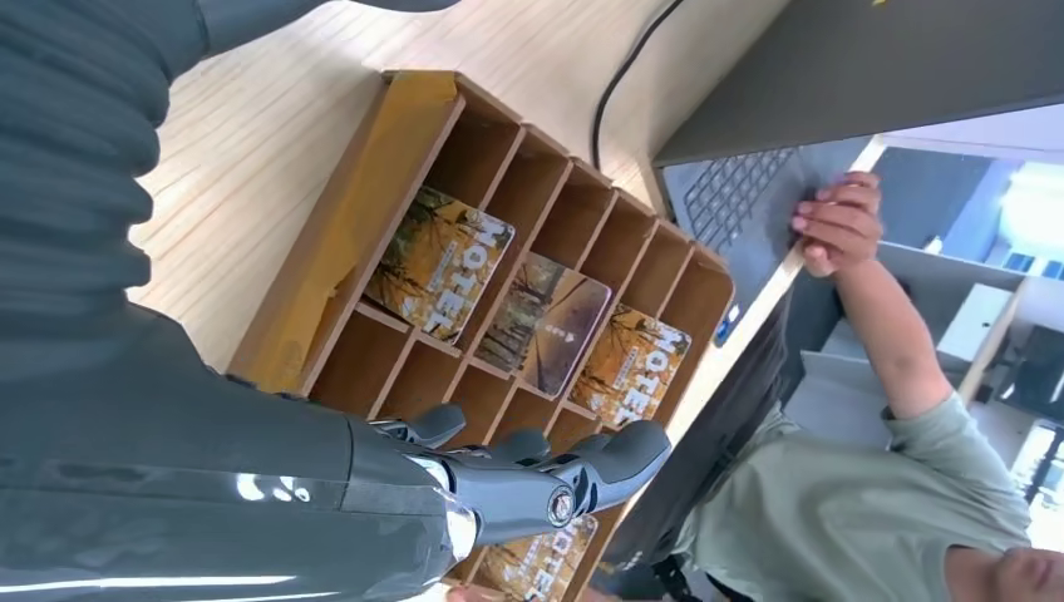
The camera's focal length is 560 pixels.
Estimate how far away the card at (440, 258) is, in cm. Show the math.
Physical size ≈ 5.7 cm
Edge pixels: (407, 320), (469, 207)
Size in pixels = sqrt((469 - 407)^2 + (320 - 207)^2) = 129 px
Depth = focal length * physical size / size in pixels = 560 * 5.7 / 129 = 24.7 cm
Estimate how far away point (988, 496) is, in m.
0.647
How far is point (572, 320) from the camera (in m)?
0.256
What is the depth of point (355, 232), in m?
0.247
